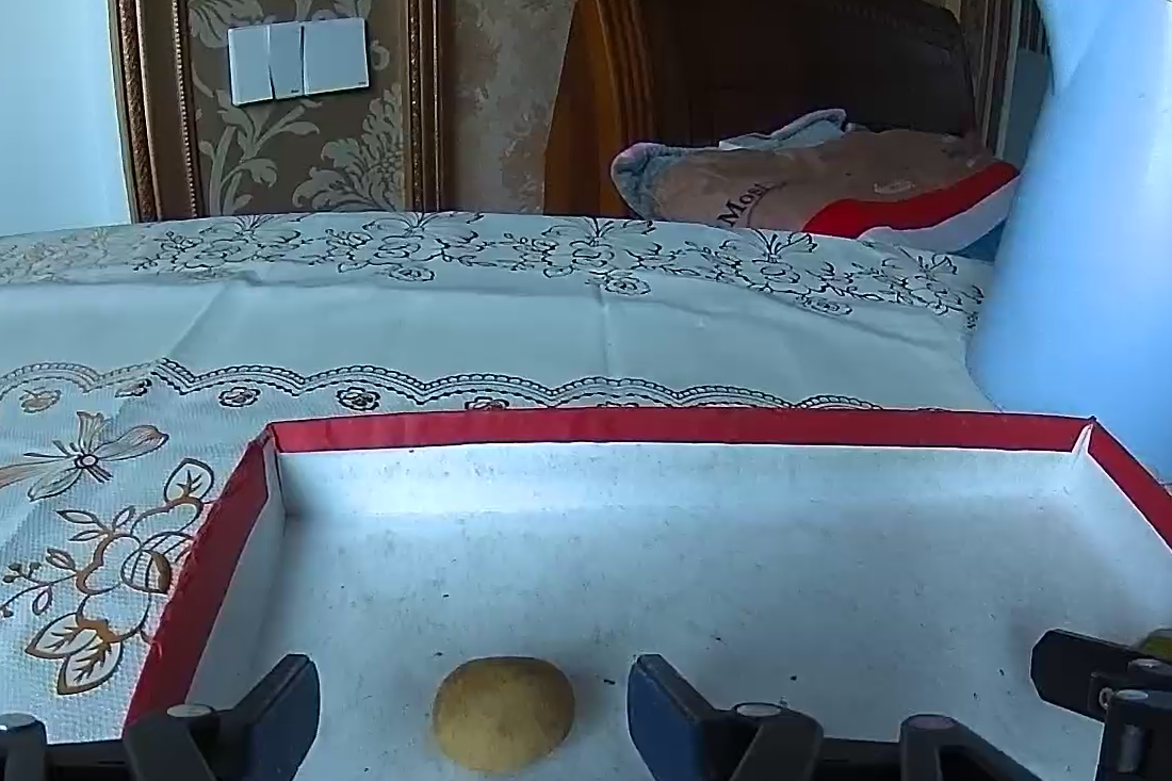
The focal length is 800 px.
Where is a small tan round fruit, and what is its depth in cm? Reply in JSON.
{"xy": [503, 711], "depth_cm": 16.6}
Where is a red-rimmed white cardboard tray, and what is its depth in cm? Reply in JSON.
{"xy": [864, 571], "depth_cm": 23.0}
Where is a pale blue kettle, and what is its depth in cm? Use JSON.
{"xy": [1130, 278], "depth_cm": 25.7}
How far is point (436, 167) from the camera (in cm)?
100.5
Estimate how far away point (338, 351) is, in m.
0.363
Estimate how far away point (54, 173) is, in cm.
73.2
